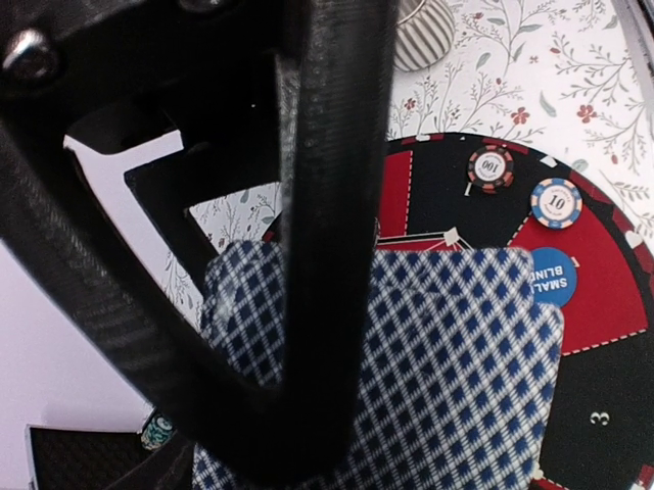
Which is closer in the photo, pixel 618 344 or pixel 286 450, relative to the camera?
pixel 286 450

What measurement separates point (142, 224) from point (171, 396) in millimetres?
628

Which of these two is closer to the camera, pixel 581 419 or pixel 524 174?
pixel 581 419

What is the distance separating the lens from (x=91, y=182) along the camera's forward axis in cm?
49.9

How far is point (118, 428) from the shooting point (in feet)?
1.698

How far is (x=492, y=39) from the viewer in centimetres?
29.9

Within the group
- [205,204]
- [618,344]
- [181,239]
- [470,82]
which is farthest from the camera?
[205,204]

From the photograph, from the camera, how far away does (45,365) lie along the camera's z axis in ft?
1.403

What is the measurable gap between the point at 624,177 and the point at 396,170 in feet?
0.701

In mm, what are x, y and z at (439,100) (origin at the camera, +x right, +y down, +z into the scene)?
(119, -145, 326)

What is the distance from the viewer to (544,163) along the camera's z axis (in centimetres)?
24.3

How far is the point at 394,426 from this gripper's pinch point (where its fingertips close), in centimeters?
5.1

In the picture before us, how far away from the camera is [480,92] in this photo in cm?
29.7

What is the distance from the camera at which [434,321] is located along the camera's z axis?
53 millimetres

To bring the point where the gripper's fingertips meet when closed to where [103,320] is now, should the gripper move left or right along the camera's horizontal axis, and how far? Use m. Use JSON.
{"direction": "left", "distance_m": 0.025}

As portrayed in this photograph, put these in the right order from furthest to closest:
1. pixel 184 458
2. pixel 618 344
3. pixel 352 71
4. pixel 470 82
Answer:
1. pixel 470 82
2. pixel 618 344
3. pixel 184 458
4. pixel 352 71

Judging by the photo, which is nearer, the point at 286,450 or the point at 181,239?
the point at 286,450

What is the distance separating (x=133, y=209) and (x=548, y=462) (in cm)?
67.0

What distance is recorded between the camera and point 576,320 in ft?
0.662

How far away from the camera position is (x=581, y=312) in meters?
0.201

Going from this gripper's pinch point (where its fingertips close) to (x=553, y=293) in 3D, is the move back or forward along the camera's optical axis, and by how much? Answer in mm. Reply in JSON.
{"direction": "forward", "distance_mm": 123}

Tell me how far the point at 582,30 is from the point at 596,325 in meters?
0.278

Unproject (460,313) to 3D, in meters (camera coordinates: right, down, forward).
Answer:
(0.022, 0.012, 0.052)

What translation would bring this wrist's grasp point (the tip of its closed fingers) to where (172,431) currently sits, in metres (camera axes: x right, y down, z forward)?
(-0.236, 0.243, 0.357)

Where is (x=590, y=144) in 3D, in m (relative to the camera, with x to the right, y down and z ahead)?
(0.218, -0.079, 0.221)

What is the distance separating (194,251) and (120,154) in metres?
0.564

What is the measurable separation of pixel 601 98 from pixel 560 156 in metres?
0.072
